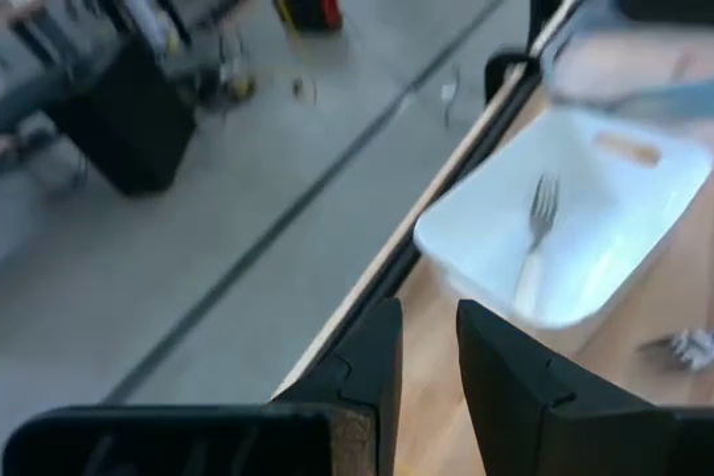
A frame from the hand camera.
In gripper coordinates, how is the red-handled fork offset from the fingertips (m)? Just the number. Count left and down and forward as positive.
[-0.20, +0.11, +0.16]
